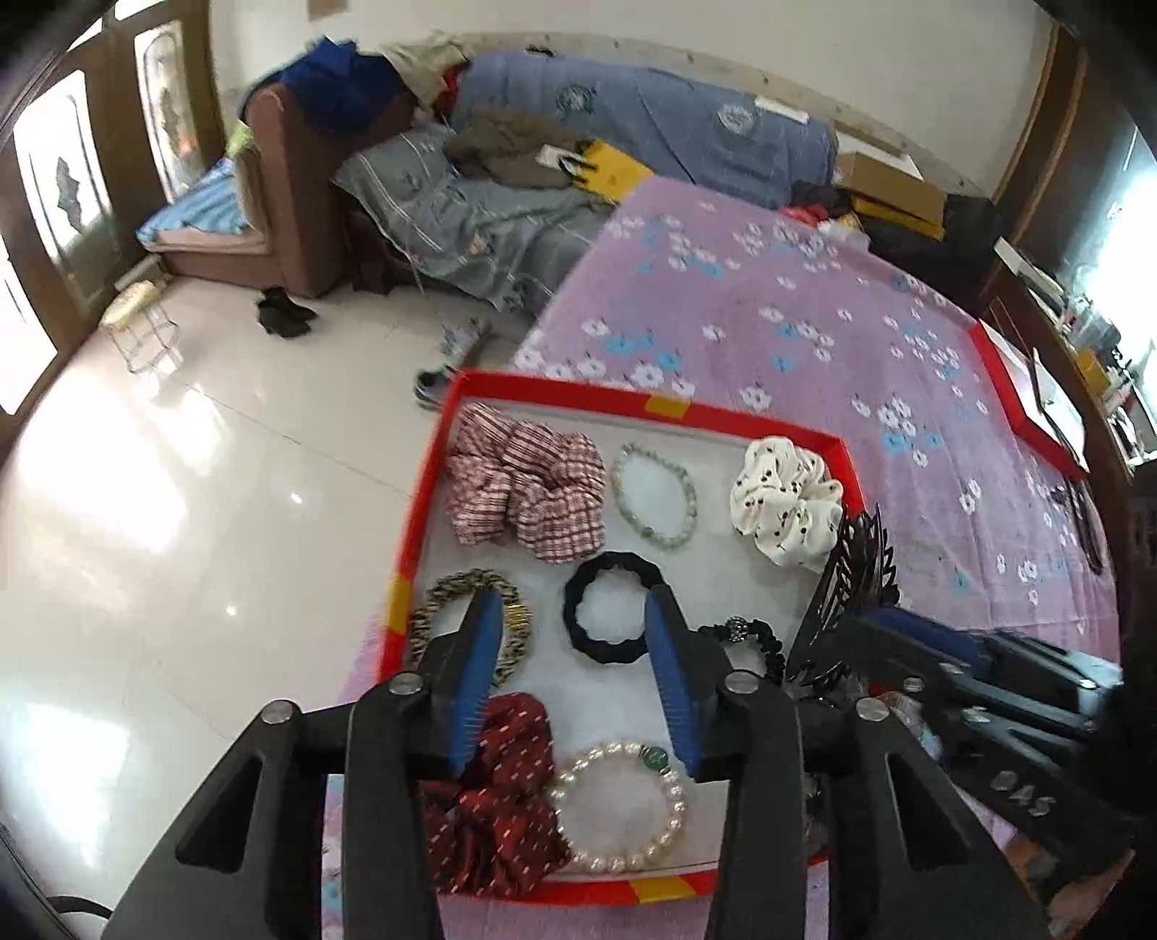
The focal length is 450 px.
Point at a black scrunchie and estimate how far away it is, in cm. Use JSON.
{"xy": [615, 604], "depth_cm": 21.8}
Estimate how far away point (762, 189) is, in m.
1.20
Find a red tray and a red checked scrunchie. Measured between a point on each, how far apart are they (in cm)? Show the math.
Red tray: at (418, 520), depth ≈ 20.6 cm
Red checked scrunchie: at (528, 492), depth ≈ 20.7 cm
Gap in the image plane ≈ 5.6 cm
Depth gap = 20.7 − 20.6 = 0.1 cm
Straight-line distance = √(gap in the image plane² + depth gap²) = √(5.6² + 0.1²) = 5.6 cm
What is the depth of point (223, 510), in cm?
100.6
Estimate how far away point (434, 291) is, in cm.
152.9
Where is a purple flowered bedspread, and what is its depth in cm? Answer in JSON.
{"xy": [832, 304], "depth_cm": 43.3}
